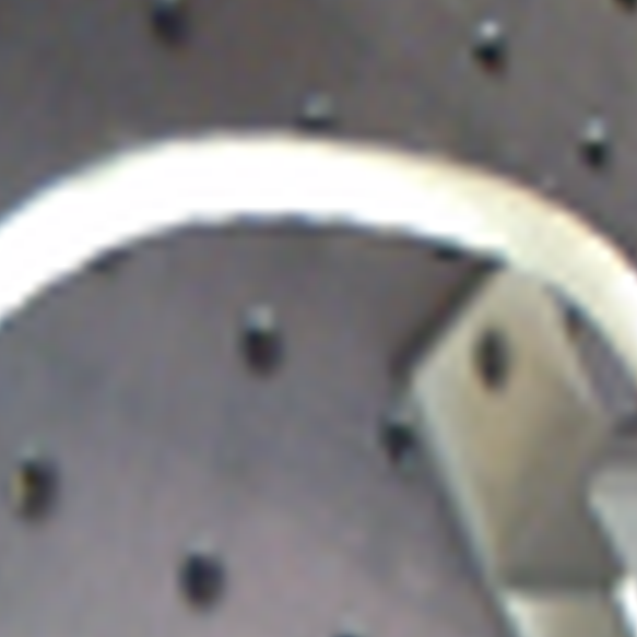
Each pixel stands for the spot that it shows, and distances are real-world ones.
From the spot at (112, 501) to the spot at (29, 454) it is 0.011m.
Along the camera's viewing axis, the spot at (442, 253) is 0.182m out.
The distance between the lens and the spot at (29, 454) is 0.145m.
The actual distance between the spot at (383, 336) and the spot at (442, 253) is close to 0.015m.
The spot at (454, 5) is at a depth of 0.185m.
